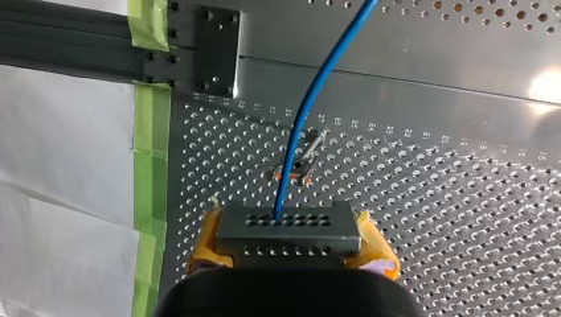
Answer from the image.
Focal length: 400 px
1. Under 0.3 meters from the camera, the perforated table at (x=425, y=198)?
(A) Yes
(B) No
(B) No
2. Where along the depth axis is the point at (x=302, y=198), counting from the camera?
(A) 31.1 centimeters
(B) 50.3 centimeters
(B) 50.3 centimeters
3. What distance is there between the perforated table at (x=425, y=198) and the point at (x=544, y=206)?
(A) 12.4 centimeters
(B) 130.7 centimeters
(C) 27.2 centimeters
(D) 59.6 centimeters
(A) 12.4 centimeters
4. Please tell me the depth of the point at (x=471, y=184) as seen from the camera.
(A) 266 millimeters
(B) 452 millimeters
(B) 452 millimeters
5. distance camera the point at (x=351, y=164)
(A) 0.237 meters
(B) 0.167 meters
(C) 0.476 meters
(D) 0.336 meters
(C) 0.476 meters
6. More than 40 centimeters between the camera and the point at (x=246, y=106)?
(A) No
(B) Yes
(B) Yes
